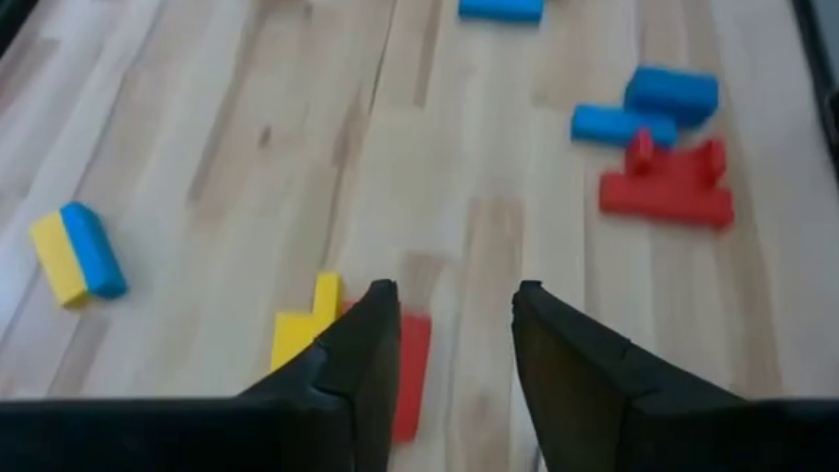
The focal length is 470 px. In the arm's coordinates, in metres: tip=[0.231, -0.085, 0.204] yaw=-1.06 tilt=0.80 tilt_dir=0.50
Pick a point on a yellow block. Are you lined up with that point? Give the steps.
Yellow block: at (48, 230)
Going straight down, the gripper lands at: (430, 395)
Gap right in the picture ~ -0.278 m
Gap up in the picture ~ 0.112 m
Picture right, in the arm's axes = (cos(yaw), sin(yaw)) = (cos(-1.06), sin(-1.06)) = (0.489, -0.872)
Picture up, in the arm's axes = (-sin(yaw), cos(yaw)) = (0.872, 0.489)
Move = gap right * picture right + gap up * picture up = -0.278 * (0.489, -0.872) + 0.112 * (0.872, 0.489) = (-0.038, 0.297) m
Target = tip + move = (0.231, -0.085) + (-0.038, 0.297) = (0.193, 0.212) m
Length of the move = sqrt((-0.038)**2 + 0.297**2) = 0.299 m
Lined up (within 0.02 m)? 0.299 >= 0.02, so no
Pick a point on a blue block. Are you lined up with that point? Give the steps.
Blue block: at (677, 93)
Going straight down, the gripper lands at: (430, 395)
Gap right in the picture ~ 0.190 m
Gap up in the picture ~ 0.212 m
Picture right, in the arm's axes = (cos(yaw), sin(yaw)) = (cos(-1.06), sin(-1.06)) = (0.489, -0.872)
Picture up, in the arm's axes = (-sin(yaw), cos(yaw)) = (0.872, 0.489)
Move = gap right * picture right + gap up * picture up = 0.190 * (0.489, -0.872) + 0.212 * (0.872, 0.489) = (0.278, -0.062) m
Target = tip + move = (0.231, -0.085) + (0.278, -0.062) = (0.509, -0.147) m
Length of the move = sqrt(0.278**2 + (-0.062)**2) = 0.285 m
Lined up (within 0.02 m)? 0.285 >= 0.02, so no
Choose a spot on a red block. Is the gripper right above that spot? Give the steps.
Red block: at (664, 188)
Going straight down, the gripper lands at: (430, 395)
Gap right in the picture ~ 0.172 m
Gap up in the picture ~ 0.140 m
Picture right, in the arm's axes = (cos(yaw), sin(yaw)) = (cos(-1.06), sin(-1.06)) = (0.489, -0.872)
Picture up, in the arm's axes = (-sin(yaw), cos(yaw)) = (0.872, 0.489)
Move = gap right * picture right + gap up * picture up = 0.172 * (0.489, -0.872) + 0.140 * (0.872, 0.489) = (0.206, -0.082) m
Target = tip + move = (0.231, -0.085) + (0.206, -0.082) = (0.437, -0.167) m
Length of the move = sqrt(0.206**2 + (-0.082)**2) = 0.222 m
Lined up (within 0.02 m)? 0.222 >= 0.02, so no
